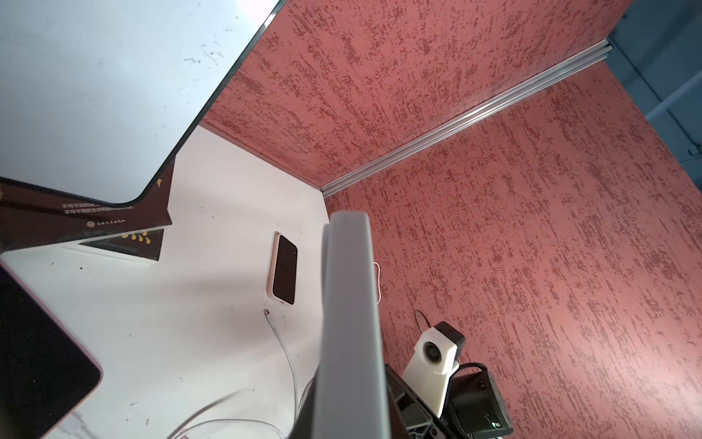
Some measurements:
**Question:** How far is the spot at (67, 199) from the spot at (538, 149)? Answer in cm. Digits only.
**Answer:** 100.6

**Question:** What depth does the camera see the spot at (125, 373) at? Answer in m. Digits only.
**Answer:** 0.267

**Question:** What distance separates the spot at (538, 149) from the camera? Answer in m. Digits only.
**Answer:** 0.742

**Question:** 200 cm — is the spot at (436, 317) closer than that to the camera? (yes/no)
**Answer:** Yes

